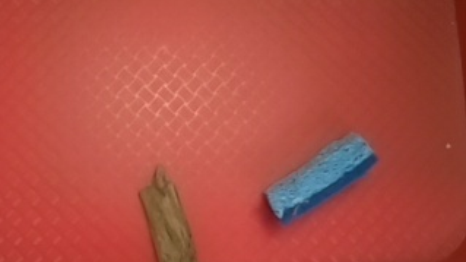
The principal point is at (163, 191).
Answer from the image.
The camera defines the axes x right, y up, z backward. What's the position of the brown chunk relative to it in m?
=> [0.004, -0.019, -0.280]
Using the camera axes x right, y up, z backward, what are the x, y, z coordinates of the blue sponge in m?
=> [0.089, 0.008, -0.273]
